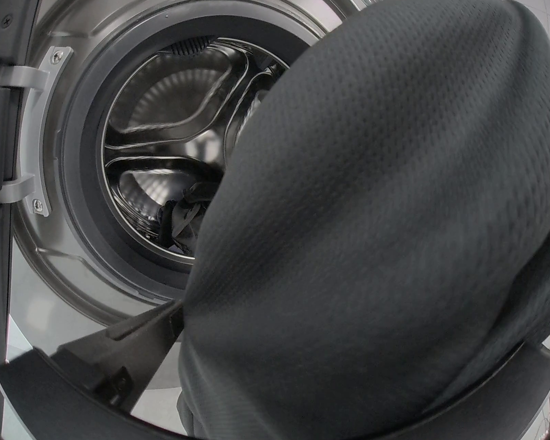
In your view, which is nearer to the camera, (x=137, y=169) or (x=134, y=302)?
(x=134, y=302)

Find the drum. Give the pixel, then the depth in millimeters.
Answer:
[153,117], 288 millimeters

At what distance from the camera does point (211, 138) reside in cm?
36.0

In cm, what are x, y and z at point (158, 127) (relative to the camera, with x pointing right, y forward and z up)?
(-24.5, 30.0, 19.2)

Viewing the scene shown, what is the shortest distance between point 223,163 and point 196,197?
13.8cm

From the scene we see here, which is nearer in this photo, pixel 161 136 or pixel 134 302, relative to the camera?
pixel 134 302

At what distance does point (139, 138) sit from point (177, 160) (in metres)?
0.10

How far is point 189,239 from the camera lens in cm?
26.8

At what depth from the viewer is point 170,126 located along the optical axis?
0.31 m

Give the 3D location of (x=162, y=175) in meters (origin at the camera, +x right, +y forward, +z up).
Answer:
(-0.258, 0.356, 0.100)

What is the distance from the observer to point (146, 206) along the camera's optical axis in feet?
1.22

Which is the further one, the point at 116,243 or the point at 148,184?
the point at 148,184

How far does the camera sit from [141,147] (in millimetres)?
304

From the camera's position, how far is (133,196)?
1.126 ft

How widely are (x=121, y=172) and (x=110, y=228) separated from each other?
271 mm

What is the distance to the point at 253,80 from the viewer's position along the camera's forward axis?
1.159ft

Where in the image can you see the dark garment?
(391, 219)

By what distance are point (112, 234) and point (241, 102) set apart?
1.230 ft

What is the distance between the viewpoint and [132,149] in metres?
0.30
